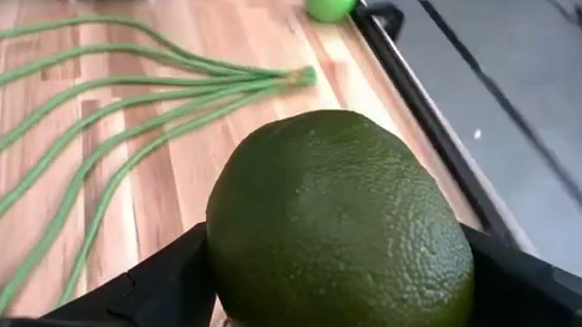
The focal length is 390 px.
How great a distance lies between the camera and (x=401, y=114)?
52.5 cm

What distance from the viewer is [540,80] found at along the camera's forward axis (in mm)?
2159

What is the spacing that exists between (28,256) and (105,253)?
63mm

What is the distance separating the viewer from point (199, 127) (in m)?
0.455

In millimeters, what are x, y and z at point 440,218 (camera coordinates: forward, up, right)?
(79, -11, 31)

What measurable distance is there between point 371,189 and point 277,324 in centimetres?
3.2

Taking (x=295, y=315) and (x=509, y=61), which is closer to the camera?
(x=295, y=315)

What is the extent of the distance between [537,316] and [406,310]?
2.1 cm

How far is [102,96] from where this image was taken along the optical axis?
45.8 cm

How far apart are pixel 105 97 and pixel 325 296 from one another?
46.0 cm

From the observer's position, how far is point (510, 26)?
2.459 m

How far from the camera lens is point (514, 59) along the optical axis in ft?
7.363

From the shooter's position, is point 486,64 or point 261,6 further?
point 486,64

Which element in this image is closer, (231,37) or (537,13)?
(231,37)

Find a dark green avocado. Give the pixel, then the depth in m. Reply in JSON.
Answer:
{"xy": [340, 242], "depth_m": 0.072}

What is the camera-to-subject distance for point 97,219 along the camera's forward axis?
36.6 cm

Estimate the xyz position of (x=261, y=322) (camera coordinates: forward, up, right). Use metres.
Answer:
(0.075, -0.031, -0.006)

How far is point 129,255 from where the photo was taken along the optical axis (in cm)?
35.5
